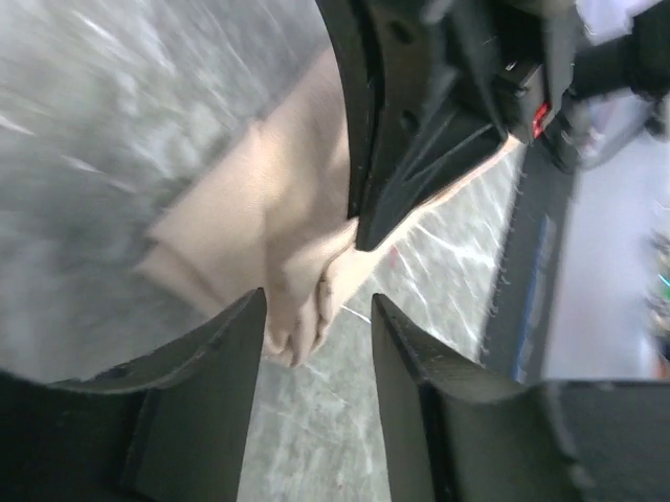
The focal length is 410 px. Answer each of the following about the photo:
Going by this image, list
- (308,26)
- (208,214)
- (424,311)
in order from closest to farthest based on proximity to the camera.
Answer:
(208,214)
(308,26)
(424,311)

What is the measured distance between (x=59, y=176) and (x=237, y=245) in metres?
0.076

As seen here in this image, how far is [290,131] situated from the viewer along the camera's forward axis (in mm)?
222

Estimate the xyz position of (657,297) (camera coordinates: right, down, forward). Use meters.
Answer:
(0.580, 0.078, 0.724)

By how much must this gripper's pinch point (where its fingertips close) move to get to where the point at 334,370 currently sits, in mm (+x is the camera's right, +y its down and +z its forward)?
(6, 52, 94)

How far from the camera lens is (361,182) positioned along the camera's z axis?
0.169m

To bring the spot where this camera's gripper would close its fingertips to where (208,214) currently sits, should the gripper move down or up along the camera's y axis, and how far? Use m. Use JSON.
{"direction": "up", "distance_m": 0.035}

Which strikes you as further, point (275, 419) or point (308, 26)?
point (308, 26)

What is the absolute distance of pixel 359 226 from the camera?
183 mm

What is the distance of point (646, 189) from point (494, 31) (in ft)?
2.546

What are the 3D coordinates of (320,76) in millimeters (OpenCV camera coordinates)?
(-7, -104, 239)

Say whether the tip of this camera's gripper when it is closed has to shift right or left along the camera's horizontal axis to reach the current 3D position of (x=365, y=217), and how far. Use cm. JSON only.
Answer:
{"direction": "right", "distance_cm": 2.0}

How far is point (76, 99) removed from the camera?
16.2cm

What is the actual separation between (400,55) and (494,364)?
0.317 m

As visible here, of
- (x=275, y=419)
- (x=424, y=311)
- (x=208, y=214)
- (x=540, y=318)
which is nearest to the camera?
(x=208, y=214)

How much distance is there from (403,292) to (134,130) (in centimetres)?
19.1

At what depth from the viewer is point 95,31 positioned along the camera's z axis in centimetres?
16.7

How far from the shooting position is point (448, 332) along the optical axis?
1.043ft

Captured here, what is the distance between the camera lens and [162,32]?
0.604 ft

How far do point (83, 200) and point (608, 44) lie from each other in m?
0.508

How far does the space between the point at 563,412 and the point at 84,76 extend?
0.644ft

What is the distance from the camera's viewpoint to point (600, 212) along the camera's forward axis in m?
0.542

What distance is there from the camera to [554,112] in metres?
0.156

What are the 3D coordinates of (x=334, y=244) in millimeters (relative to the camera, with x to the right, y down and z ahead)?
(0, -4, 185)

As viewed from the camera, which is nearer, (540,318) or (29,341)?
(29,341)

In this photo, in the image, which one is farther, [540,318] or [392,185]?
[540,318]

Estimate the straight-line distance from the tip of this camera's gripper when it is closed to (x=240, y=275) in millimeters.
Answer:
63
